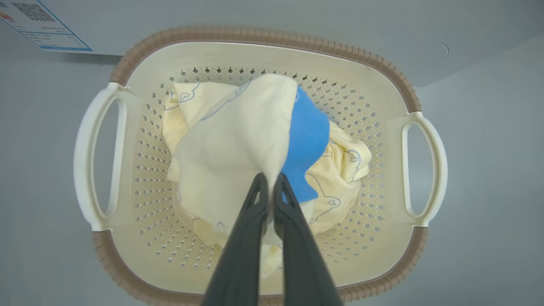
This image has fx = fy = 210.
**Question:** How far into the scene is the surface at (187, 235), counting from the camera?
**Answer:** 23.0 centimeters

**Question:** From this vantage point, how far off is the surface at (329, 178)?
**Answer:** 22.1 centimeters

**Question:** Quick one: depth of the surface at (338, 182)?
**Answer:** 22.1 centimeters

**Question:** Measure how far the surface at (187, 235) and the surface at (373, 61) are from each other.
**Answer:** 26.8 centimeters

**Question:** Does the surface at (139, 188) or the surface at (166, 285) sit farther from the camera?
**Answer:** The surface at (139, 188)

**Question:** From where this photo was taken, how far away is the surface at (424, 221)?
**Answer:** 19.2 centimeters

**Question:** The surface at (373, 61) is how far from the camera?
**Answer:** 20.6 centimeters

